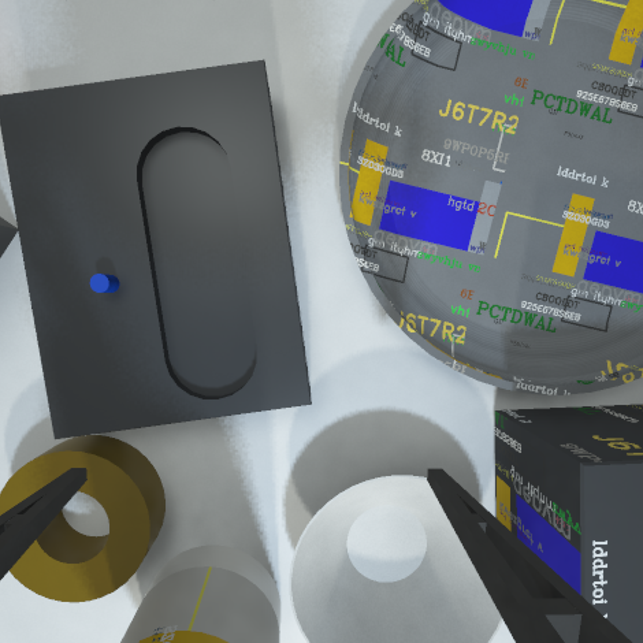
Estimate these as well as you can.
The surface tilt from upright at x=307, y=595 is 44 deg.
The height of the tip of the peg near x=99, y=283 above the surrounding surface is 0.8 centimetres.
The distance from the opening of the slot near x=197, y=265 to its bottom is 0.5 centimetres.
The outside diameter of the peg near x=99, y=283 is 0.7 centimetres.
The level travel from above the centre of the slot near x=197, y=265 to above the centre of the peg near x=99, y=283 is 3.5 centimetres.
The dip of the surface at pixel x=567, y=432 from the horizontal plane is 90 deg.
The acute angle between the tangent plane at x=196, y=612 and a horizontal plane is 90 deg.
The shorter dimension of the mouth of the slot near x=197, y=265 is 3.6 centimetres.
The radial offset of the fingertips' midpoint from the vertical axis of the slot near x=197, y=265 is 7.2 centimetres.
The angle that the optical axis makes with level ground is 85 deg.
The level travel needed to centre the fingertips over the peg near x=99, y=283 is 8.5 centimetres.
